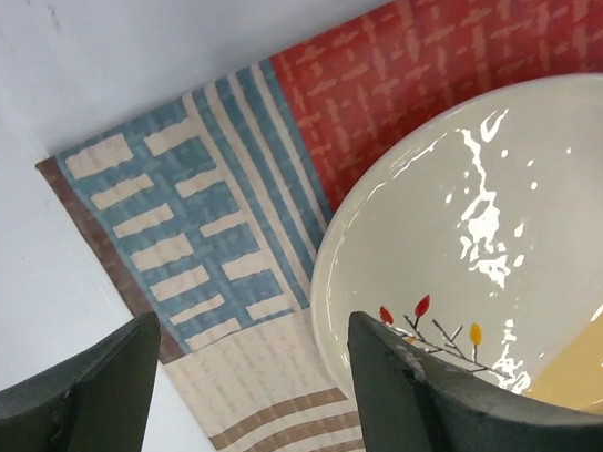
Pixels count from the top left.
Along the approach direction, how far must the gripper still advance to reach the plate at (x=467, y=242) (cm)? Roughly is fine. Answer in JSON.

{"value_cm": 7}

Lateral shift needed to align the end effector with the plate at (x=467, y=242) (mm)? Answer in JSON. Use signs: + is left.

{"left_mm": -104}

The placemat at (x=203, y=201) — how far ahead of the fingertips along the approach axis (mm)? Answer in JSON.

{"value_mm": 87}

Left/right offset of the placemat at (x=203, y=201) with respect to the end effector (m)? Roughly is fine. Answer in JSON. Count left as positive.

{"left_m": 0.03}

